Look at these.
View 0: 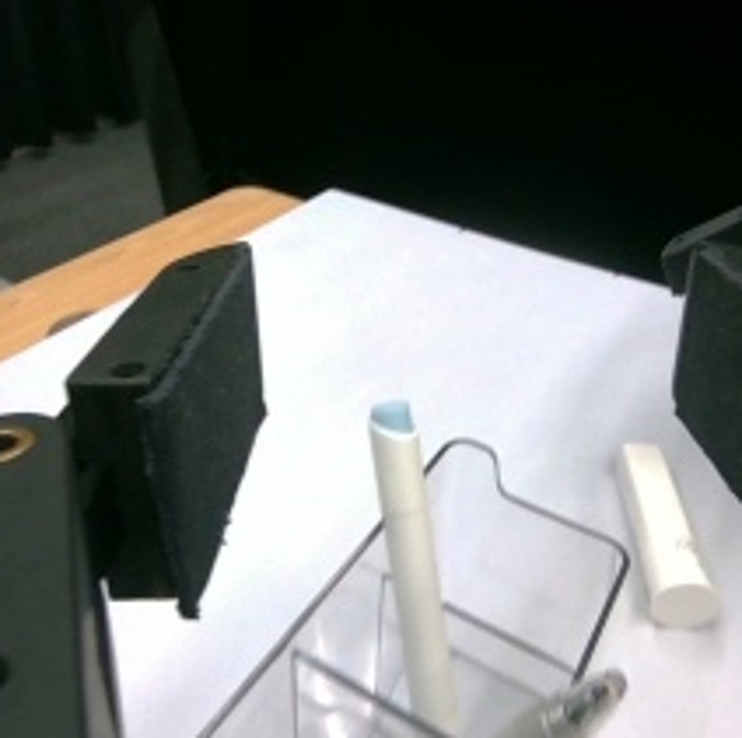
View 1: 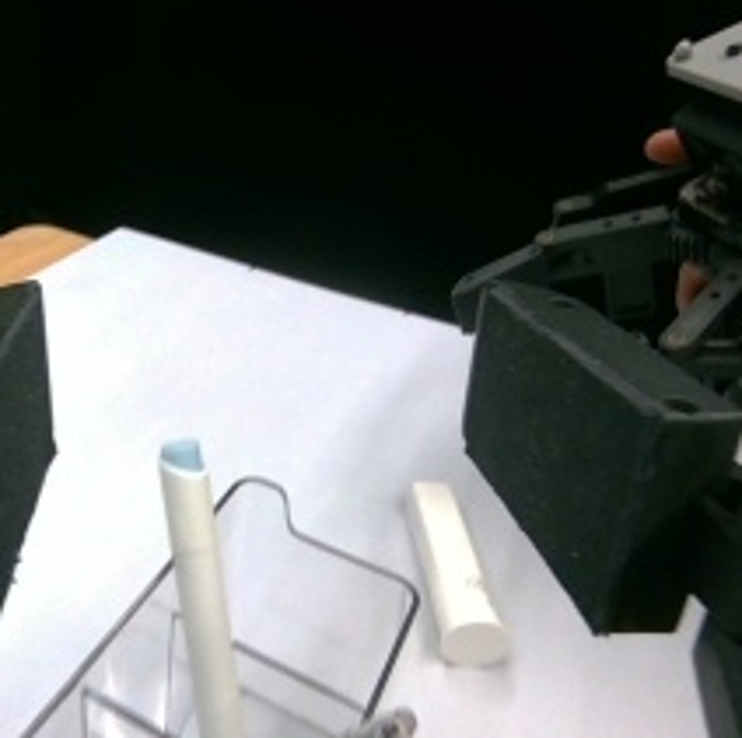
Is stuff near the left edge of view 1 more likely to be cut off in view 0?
No.
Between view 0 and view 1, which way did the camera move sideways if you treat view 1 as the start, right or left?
Left.
